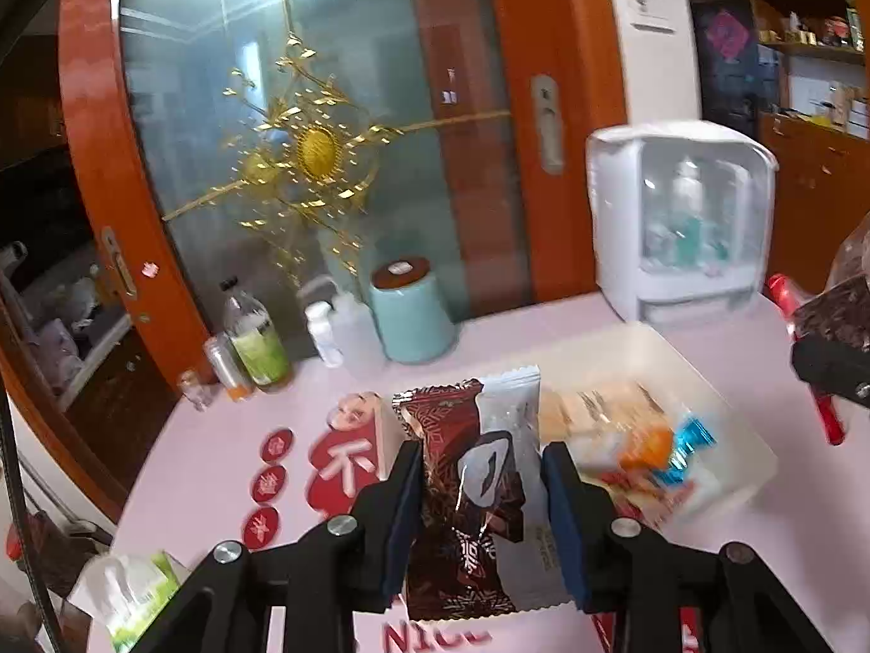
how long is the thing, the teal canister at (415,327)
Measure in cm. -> 15.1 cm
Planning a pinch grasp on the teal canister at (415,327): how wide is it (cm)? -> 9.9 cm
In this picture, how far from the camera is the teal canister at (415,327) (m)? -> 0.543 m
